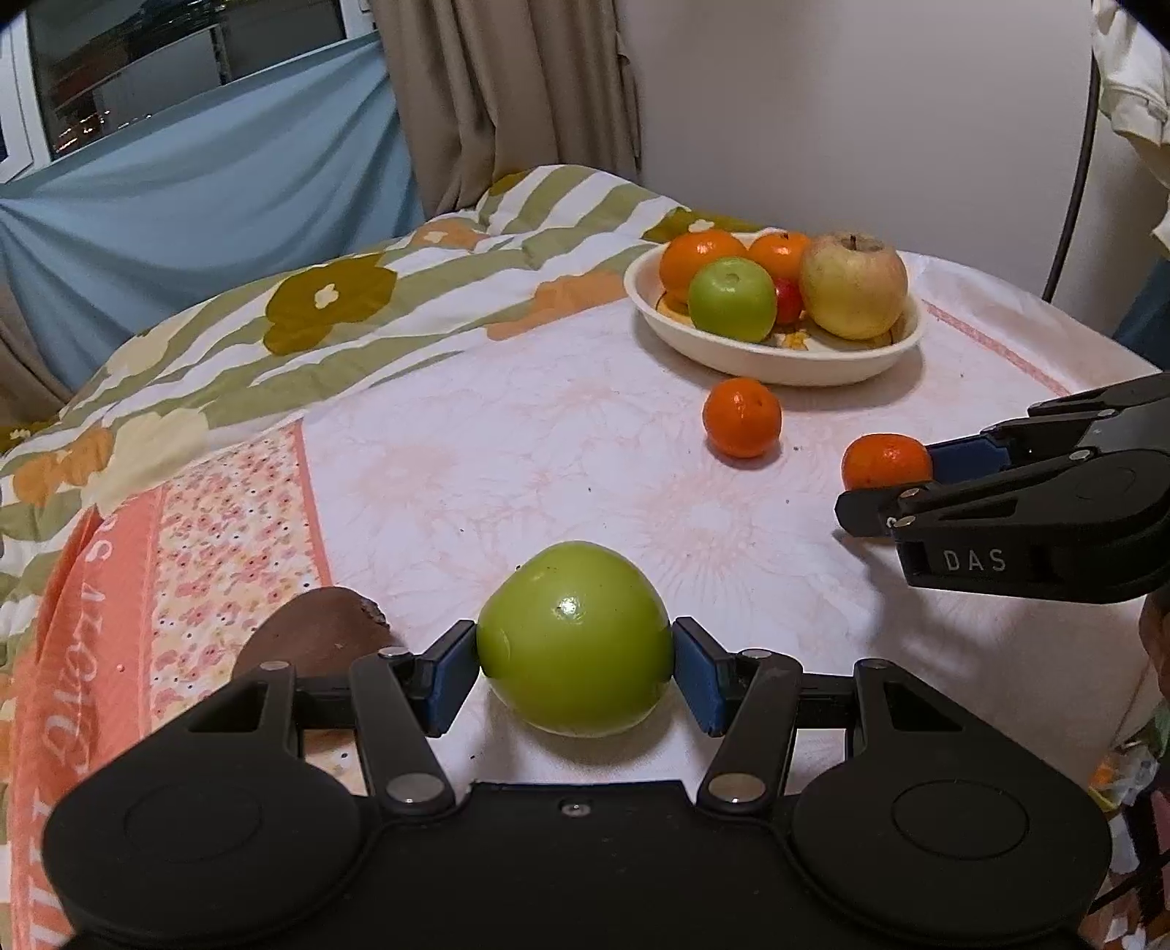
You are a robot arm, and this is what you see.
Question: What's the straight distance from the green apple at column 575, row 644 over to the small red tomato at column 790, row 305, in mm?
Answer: The distance is about 275 mm.

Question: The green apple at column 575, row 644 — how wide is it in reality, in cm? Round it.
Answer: Close to 5 cm.

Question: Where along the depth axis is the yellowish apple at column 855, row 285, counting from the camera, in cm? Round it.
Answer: 26 cm from the camera.

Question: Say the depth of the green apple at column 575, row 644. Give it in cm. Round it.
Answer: Its depth is about 13 cm.

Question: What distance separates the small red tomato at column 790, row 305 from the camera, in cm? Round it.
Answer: Looks like 31 cm.

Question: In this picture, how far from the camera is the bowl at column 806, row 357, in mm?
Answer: Roughly 243 mm from the viewpoint.

